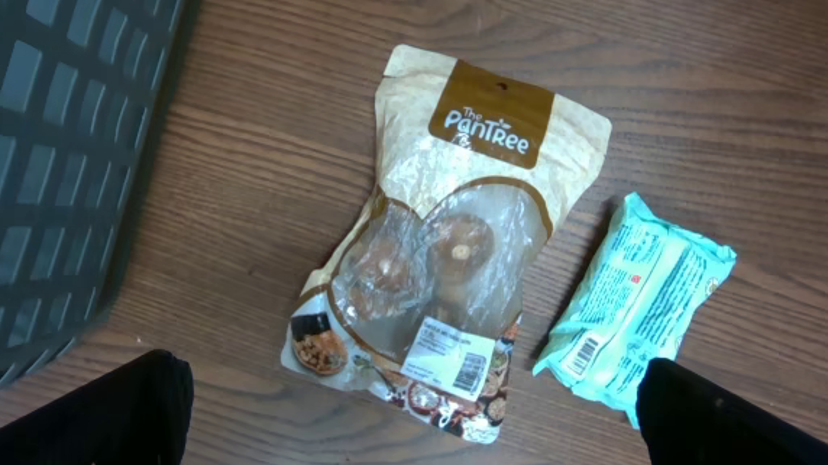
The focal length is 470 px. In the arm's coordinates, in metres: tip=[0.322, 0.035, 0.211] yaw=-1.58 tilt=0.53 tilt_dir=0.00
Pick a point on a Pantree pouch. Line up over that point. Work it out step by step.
Pantree pouch: at (445, 261)
Spot straight below the gripper: (409, 292)
Gap right in the picture ≈ 0.021 m
Gap up in the picture ≈ 0.019 m
Picture right, in the arm's axes = (cos(yaw), sin(yaw)) = (cos(-1.58), sin(-1.58)) = (-0.009, -1.000)
Picture up, in the arm's axes = (-sin(yaw), cos(yaw)) = (1.000, -0.009)
Move = gap right × picture right + gap up × picture up = 0.021 × (-0.009, -1.000) + 0.019 × (1.000, -0.009) = (0.019, -0.021) m
Goal = tip + move = (0.322, 0.035) + (0.019, -0.021) = (0.341, 0.014) m
Distance to move = √(0.019² + (-0.021)²) = 0.028 m
Lined up before moving (within 0.02 m)? 0.028 ≥ 0.02, so no
